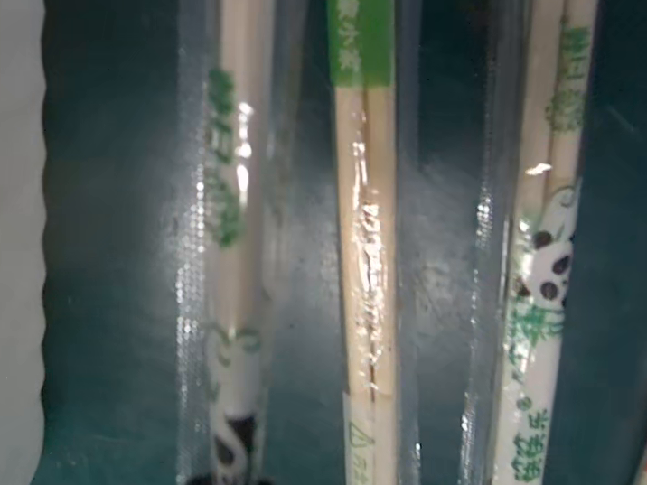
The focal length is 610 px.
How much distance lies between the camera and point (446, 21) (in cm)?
12.1

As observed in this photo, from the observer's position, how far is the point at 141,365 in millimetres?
162

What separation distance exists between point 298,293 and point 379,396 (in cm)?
3.2

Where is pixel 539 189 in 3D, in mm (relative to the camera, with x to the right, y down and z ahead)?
(41, -11, 134)

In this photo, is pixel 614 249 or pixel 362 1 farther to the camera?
pixel 614 249

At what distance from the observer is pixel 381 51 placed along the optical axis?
0.399ft

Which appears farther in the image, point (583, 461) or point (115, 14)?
point (583, 461)

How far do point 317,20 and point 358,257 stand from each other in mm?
50

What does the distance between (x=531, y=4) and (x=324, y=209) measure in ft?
0.179

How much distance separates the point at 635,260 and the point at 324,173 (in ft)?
0.212

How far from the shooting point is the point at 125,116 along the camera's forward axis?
0.432ft

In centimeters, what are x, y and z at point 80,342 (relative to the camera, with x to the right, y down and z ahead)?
(-6.7, 2.5, 16.0)

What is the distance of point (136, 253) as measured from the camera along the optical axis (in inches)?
5.77

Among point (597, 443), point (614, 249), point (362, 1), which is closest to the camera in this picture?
point (362, 1)

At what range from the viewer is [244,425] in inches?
3.15

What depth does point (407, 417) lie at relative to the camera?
0.162 meters

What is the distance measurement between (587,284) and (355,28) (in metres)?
0.071

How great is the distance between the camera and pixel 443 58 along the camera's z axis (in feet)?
0.407

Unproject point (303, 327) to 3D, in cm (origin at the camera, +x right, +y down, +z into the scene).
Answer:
(-0.6, 1.9, 15.3)

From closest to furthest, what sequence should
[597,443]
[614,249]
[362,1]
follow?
1. [362,1]
2. [614,249]
3. [597,443]

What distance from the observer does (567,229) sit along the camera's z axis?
0.137 meters

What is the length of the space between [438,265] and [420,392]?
0.033 metres

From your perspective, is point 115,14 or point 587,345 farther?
point 587,345
